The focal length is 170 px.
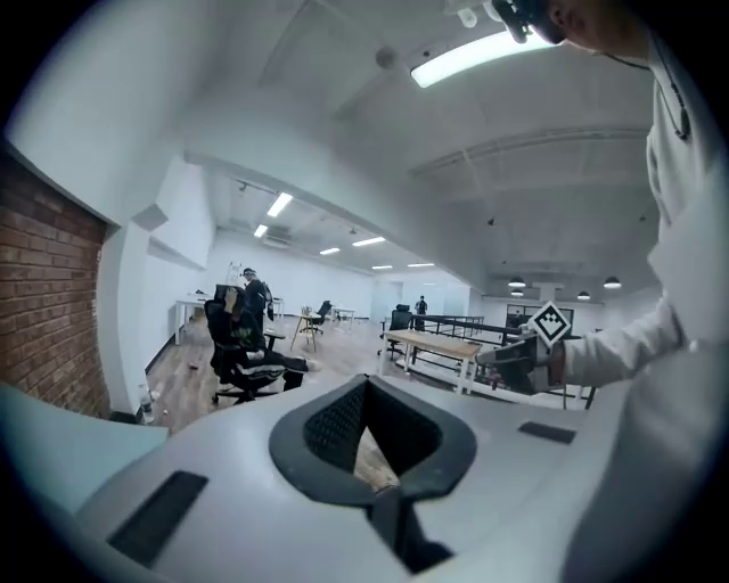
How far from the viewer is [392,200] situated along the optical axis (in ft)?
7.692

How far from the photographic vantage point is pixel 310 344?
3835 mm

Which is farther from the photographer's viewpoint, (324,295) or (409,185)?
(324,295)

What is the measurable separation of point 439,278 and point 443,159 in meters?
4.000

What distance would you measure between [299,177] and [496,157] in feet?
9.423

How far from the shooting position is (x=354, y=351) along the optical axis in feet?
12.263

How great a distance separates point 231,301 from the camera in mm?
1116

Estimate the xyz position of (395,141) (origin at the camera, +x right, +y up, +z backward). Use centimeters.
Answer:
(45.5, 216.3, -200.6)

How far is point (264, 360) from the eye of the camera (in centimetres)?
114.4

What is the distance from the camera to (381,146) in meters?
2.084

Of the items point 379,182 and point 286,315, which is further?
point 286,315

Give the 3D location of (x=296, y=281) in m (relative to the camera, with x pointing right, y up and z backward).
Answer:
(-2.575, 0.336, -6.267)

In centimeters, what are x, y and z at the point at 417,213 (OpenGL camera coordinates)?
(92.5, 135.0, -277.6)

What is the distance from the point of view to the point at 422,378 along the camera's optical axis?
257.5cm

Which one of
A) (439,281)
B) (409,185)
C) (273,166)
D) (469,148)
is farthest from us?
(439,281)

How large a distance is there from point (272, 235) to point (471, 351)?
6436 millimetres

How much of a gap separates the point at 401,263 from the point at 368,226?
12.629ft

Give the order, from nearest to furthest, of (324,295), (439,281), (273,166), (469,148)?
(273,166), (469,148), (439,281), (324,295)

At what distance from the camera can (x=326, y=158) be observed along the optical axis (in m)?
1.598

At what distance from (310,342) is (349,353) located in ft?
3.504

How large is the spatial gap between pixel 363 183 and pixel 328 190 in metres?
0.557

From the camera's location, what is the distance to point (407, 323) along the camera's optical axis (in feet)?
12.161

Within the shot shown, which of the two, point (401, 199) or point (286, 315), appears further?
point (286, 315)
